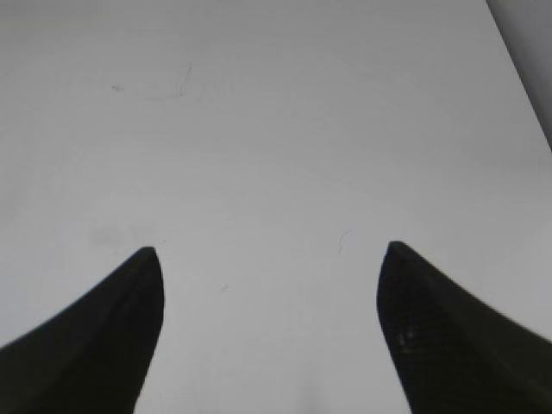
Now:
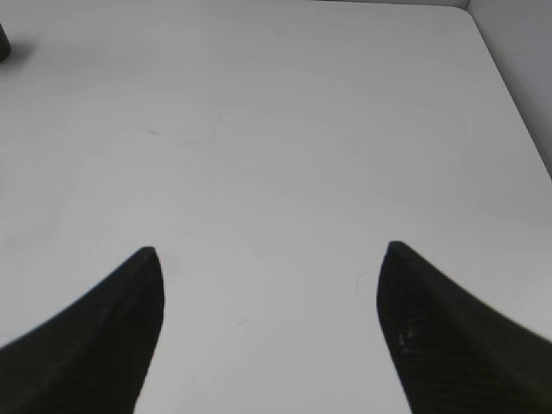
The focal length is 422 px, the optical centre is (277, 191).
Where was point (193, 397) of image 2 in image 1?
[178, 367]
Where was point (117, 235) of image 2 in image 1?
[86, 206]
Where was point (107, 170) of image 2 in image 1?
[69, 134]
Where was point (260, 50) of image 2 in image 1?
out of view
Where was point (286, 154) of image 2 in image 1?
[262, 109]
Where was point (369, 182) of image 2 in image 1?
[350, 135]
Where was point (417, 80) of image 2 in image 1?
[398, 21]
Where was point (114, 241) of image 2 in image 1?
[83, 212]
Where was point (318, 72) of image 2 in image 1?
[293, 15]
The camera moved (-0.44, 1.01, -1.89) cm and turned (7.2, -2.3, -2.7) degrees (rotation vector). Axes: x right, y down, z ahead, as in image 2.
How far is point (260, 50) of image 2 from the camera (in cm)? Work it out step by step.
In image 1: out of view, so can't triangulate
Estimated depth ≈ 54.0 cm
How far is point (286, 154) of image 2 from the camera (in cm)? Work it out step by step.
In image 1: (262, 109)
Lens distortion: small
With the camera's turn undone = (262, 109) rotated by (-7.2, 2.3, 2.7) degrees = (282, 163)
Shift in y = 163 - 154 = 9 px, too small to triangulate
Estimated depth ≈ 42.9 cm
